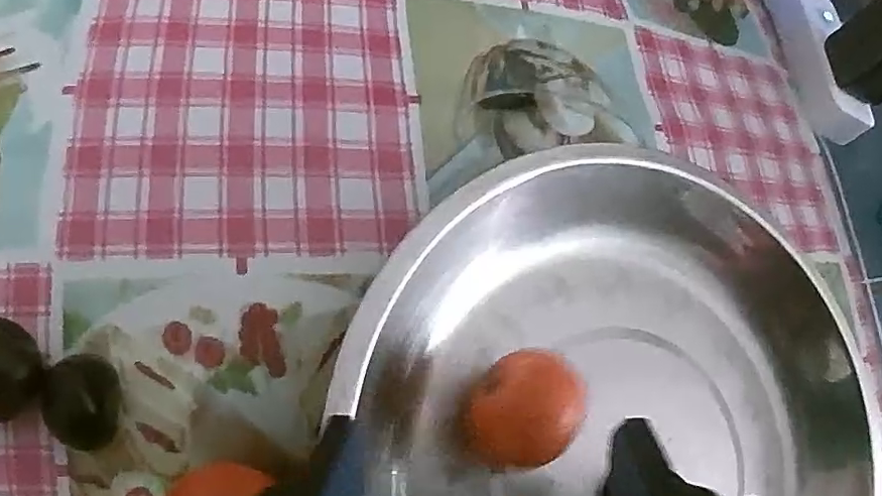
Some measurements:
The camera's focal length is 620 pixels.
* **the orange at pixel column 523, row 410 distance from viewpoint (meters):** 0.170
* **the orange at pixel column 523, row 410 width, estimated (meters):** 0.035
